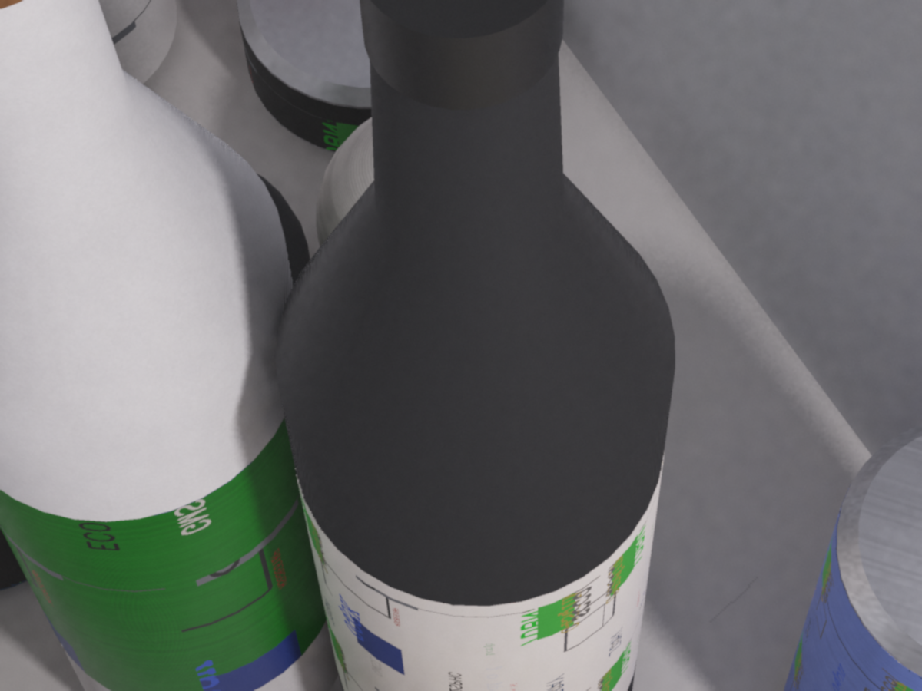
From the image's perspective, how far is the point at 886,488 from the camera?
0.46 meters

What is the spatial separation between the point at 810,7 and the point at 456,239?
0.19 meters

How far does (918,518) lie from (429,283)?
15.1cm

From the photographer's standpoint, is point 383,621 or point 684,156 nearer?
point 383,621

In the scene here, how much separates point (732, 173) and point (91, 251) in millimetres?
265

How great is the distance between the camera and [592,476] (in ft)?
1.26

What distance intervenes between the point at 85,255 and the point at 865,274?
242 millimetres

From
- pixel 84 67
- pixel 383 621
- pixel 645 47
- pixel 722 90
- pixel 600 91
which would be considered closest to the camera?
pixel 84 67

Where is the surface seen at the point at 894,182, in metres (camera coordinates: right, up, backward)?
(0.103, 0.039, -0.505)

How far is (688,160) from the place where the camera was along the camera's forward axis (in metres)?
0.62

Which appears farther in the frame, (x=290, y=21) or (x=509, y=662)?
(x=290, y=21)

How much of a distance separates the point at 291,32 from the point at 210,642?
0.21 meters

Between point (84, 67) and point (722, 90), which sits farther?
point (722, 90)

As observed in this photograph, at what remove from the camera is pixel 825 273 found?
1.860 ft

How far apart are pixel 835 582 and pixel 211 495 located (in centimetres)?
13.6

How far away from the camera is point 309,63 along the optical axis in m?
0.62

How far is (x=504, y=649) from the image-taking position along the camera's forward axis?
436 mm

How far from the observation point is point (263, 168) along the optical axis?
25.52 inches

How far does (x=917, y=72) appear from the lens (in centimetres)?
47.0

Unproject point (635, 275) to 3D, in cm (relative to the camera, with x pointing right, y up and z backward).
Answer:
(3.2, 1.3, -38.8)

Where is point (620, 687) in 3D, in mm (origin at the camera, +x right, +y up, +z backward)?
(38, -82, -507)

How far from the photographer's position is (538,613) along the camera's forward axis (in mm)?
423

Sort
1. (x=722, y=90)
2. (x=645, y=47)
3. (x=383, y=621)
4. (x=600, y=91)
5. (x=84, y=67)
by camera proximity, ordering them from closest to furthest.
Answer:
(x=84, y=67)
(x=383, y=621)
(x=722, y=90)
(x=645, y=47)
(x=600, y=91)
